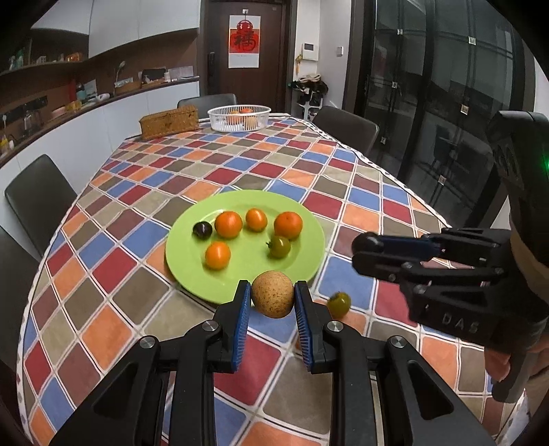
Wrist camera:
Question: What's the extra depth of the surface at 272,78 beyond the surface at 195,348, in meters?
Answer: 1.853 m.

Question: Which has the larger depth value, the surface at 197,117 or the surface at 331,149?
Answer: The surface at 197,117.

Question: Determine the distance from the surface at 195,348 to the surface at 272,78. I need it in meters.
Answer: 2.581 m.

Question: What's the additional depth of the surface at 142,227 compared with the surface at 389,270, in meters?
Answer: 0.197 m.

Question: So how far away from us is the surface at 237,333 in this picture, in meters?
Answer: 0.078 m.

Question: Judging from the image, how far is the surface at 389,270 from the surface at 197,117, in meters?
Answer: 0.898 m.

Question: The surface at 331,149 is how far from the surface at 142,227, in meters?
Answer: 0.577 m.

